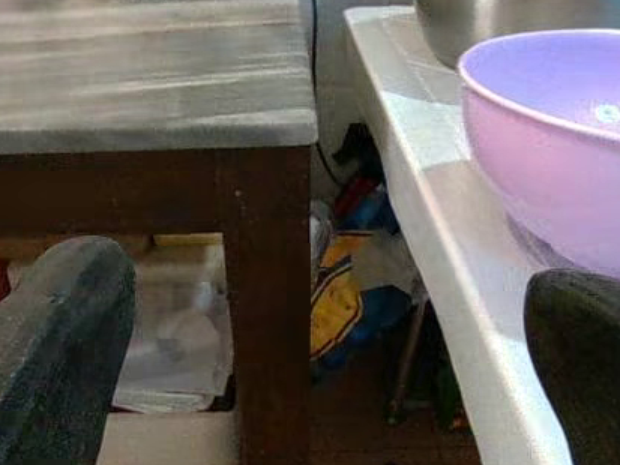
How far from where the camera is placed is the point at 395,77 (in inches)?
17.23

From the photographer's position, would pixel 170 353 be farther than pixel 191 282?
No

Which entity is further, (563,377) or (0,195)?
(0,195)

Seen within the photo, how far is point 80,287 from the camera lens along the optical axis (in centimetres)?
7.9

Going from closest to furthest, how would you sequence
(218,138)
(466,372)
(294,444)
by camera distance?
(466,372) → (218,138) → (294,444)

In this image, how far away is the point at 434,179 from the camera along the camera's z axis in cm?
29.6

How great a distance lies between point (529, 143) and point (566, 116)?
0.102 meters

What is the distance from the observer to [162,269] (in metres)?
0.970

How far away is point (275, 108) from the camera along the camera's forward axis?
1.209ft

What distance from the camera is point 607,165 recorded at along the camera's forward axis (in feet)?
0.556

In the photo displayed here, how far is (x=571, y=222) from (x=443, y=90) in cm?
23.4

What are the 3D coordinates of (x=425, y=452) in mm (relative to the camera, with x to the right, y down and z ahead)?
(195, 370, 1011)

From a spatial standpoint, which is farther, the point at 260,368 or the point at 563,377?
the point at 260,368

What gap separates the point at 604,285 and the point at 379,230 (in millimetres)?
727

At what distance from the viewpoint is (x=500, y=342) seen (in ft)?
0.634

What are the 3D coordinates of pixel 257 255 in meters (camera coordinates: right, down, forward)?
(-0.037, 0.017, 0.424)

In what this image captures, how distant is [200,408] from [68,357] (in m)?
0.778

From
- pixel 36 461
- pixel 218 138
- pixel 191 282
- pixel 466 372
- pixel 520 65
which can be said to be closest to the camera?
pixel 36 461

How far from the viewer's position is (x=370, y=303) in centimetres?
78.5

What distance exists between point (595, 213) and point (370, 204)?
661 mm

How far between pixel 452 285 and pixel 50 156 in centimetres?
25.6

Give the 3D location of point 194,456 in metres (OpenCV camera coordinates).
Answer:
(-0.169, 0.330, 0.875)

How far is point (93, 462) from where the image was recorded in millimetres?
84
